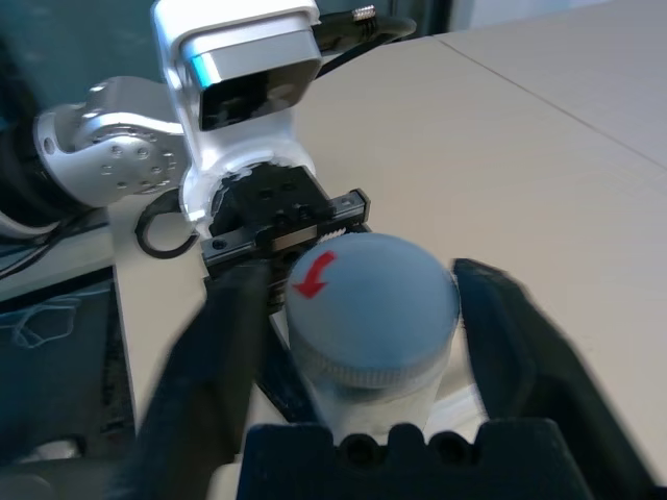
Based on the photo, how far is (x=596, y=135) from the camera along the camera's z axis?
552 millimetres

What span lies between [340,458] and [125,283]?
0.370 meters

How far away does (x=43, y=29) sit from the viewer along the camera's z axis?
1028mm

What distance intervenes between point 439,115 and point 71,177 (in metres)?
0.498

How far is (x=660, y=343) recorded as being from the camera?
0.327m

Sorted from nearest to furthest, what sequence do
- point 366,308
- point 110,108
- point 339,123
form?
point 366,308
point 110,108
point 339,123

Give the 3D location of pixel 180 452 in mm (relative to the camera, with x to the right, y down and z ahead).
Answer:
(-24, 34, 67)

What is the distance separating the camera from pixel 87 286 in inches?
50.83

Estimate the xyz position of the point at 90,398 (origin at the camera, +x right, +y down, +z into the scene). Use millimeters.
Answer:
(-609, 384, 1043)

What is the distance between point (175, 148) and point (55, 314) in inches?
47.96

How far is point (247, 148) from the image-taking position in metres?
0.216

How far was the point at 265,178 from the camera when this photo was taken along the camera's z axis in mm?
201

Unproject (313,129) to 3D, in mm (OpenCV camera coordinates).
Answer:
(-20, -169, 576)

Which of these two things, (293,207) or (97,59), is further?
(97,59)

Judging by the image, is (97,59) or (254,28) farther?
(97,59)

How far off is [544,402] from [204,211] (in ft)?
0.602

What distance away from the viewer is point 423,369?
0.365 ft

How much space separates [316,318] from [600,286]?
35.6 cm

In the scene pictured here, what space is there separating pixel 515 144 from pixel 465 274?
49.5cm

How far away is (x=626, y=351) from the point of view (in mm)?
323

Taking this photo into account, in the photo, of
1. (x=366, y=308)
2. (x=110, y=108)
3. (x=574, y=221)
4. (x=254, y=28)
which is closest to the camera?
(x=366, y=308)

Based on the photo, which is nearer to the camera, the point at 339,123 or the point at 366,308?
the point at 366,308

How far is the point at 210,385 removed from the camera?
0.253 ft
